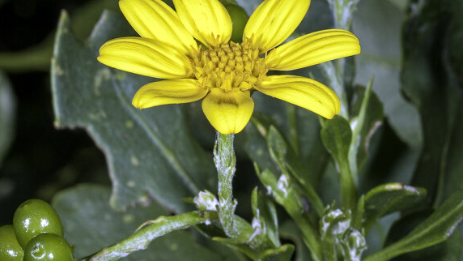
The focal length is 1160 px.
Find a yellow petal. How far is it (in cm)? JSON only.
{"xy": [313, 49], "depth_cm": 14.0}
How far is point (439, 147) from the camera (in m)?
0.17
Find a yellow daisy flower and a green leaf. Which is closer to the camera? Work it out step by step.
Yellow daisy flower: at (224, 59), depth: about 14.8 cm
Green leaf: at (125, 126), depth: about 17.6 cm
Depths: 14.8 < 17.6
Closer: yellow daisy flower
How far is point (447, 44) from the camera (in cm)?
17.4
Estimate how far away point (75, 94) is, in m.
0.17
